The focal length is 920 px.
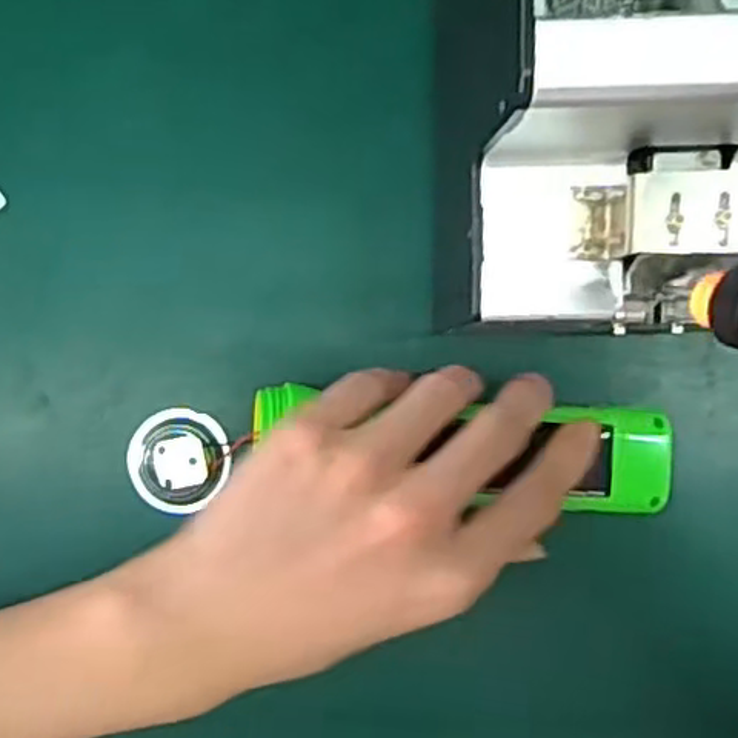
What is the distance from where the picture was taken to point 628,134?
332 millimetres

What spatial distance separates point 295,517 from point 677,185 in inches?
6.23

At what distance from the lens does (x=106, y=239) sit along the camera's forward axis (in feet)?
1.29

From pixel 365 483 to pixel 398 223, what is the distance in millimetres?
138

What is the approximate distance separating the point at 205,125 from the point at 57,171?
0.221 ft

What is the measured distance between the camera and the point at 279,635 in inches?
11.85

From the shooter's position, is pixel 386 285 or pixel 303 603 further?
pixel 386 285

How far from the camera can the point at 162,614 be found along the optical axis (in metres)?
0.30

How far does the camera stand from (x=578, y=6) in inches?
14.34

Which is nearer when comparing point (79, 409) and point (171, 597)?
point (171, 597)

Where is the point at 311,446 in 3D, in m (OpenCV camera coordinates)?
(-0.020, 0.026, 0.313)

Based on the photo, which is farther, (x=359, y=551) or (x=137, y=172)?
(x=137, y=172)

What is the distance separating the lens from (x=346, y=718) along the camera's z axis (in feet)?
1.40

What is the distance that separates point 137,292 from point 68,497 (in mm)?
94

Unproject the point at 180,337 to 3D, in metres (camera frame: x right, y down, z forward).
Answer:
(-0.082, -0.014, 0.395)

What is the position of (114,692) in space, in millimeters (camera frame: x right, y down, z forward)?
(-88, 112, 305)

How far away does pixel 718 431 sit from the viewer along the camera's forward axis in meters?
0.42

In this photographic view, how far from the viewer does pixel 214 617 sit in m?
0.30

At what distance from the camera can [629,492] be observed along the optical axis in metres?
0.38

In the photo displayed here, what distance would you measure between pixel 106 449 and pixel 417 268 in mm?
155

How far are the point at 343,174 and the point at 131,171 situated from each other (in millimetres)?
91
